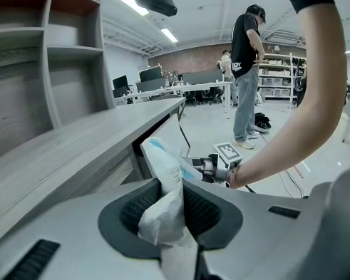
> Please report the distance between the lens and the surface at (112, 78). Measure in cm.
303 centimeters
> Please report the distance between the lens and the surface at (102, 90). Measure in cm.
43 centimeters
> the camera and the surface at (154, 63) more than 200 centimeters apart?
yes
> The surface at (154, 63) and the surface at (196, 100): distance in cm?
272 centimeters
